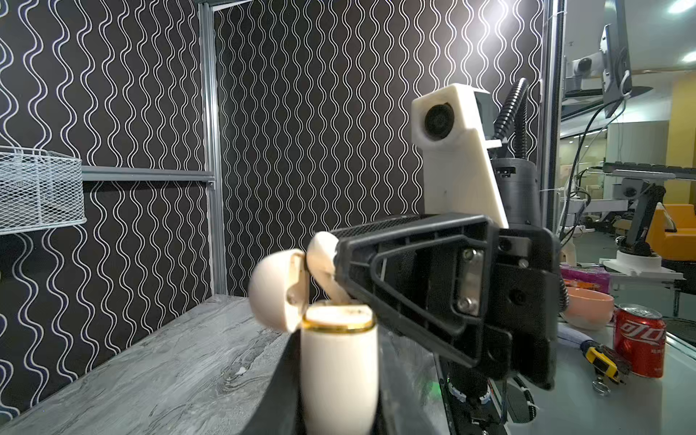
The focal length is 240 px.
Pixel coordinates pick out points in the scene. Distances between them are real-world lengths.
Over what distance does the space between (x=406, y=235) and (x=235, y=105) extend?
0.923 m

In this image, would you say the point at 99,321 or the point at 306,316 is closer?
the point at 306,316

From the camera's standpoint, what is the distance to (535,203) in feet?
0.613

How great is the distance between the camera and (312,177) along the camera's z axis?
2.632 feet

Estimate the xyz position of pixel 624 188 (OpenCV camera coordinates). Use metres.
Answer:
(0.746, -0.035, 0.641)

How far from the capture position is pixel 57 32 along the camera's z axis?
49.4 cm

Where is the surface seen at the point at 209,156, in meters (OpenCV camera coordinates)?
(-0.475, -0.159, 0.873)

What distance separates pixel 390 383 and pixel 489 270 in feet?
0.260

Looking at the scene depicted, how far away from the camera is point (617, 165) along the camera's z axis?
54.2 cm

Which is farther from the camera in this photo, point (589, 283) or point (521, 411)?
point (589, 283)

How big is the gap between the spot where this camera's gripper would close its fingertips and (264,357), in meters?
0.555

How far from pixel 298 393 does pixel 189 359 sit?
640mm

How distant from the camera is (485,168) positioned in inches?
5.51

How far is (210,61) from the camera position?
0.851 m

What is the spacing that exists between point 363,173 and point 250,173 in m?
0.408

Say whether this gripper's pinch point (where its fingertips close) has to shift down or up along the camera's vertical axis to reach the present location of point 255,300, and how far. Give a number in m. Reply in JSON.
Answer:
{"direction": "up", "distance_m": 0.025}

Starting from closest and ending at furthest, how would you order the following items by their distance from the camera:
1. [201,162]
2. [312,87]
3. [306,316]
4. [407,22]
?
[306,316]
[407,22]
[312,87]
[201,162]

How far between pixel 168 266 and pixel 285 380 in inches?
33.29

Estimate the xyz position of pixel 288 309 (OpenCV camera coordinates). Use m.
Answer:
(-0.015, 0.028, 0.068)

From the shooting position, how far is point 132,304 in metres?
0.630

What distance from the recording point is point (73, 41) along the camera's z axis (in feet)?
1.704

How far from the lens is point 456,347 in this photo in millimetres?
115

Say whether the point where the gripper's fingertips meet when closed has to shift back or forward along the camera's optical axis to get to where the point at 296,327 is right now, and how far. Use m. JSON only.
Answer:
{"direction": "back", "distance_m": 0.022}

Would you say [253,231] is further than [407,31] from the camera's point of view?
Yes

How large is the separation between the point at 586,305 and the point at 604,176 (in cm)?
31.5

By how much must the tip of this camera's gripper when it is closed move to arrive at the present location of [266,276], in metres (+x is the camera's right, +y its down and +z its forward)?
(-0.021, -0.032, -0.025)

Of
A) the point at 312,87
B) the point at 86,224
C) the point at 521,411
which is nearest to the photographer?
the point at 521,411
